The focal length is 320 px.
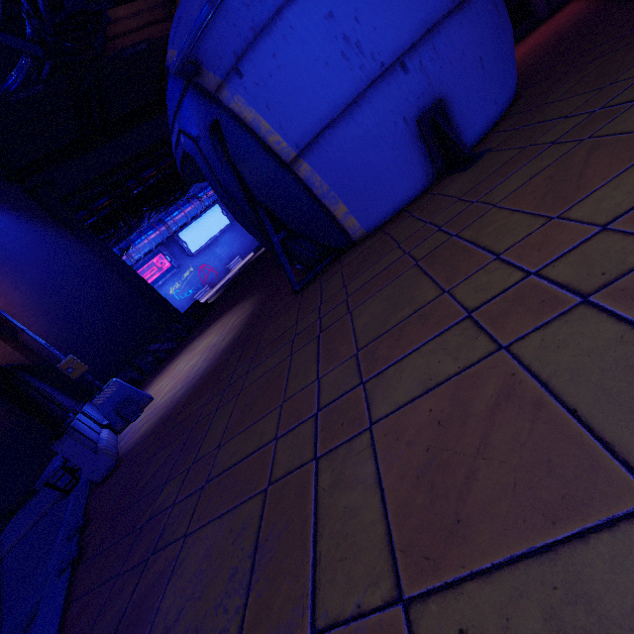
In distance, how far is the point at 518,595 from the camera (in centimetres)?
97

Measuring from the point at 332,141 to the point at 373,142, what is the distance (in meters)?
0.61

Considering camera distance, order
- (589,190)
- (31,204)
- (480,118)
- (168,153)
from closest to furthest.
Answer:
(589,190), (480,118), (31,204), (168,153)

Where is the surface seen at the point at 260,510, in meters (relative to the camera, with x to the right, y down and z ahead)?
(-0.37, 1.27, 2.08)

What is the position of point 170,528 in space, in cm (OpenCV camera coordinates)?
(-124, 180, 270)

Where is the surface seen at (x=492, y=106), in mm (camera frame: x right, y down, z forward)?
(2867, -3432, 5168)

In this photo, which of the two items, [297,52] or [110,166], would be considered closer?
[297,52]

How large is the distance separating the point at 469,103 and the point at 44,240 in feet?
57.6

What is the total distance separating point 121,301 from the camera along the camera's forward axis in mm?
15711

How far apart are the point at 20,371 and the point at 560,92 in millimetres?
11606

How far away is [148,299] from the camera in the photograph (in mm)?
16750

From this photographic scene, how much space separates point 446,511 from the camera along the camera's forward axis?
129 cm

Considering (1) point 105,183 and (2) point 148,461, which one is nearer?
(2) point 148,461

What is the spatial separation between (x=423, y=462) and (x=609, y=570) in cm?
71

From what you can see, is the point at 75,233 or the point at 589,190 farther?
the point at 75,233

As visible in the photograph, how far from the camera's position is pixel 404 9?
4.23m

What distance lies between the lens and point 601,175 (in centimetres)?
227

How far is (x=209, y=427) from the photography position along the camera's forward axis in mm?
3877

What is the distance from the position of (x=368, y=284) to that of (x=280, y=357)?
55.5 inches

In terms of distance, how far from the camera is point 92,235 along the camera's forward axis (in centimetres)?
1578

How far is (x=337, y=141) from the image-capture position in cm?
466

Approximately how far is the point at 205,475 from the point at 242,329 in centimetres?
430

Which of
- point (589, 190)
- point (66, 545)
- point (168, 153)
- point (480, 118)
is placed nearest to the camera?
point (589, 190)
